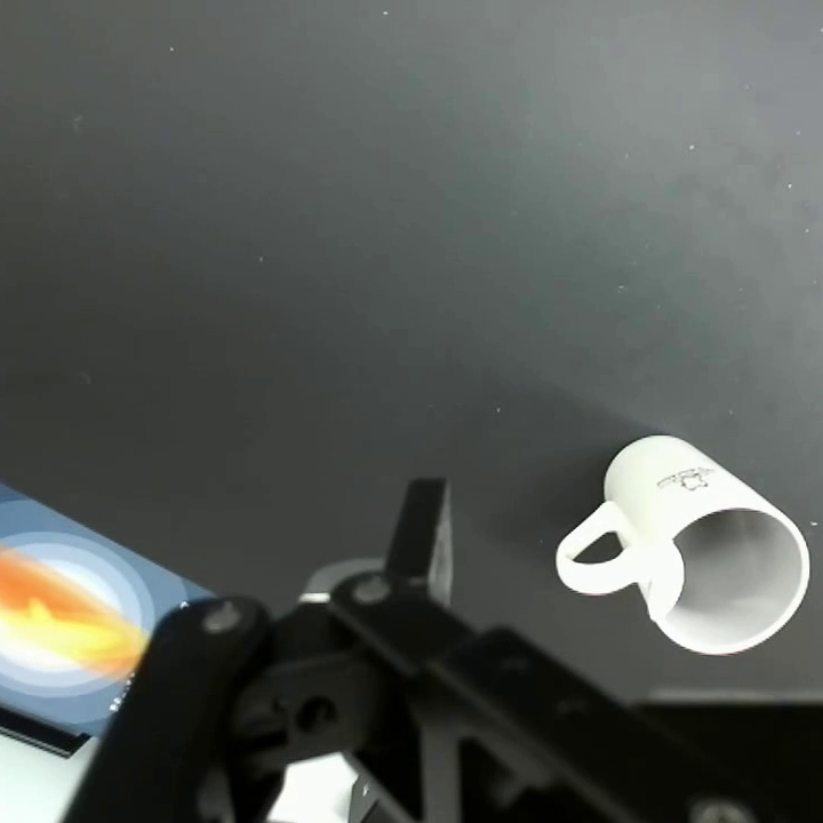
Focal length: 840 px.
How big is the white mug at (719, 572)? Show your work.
True size ≈ 12.4 cm
Edge pixels: (604, 500), (791, 617)
Apparent size = sqrt((791 - 604)^2 + (617 - 500)^2) = 221 px
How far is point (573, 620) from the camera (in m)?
0.562
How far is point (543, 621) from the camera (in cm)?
55.9
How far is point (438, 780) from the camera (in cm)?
9.8
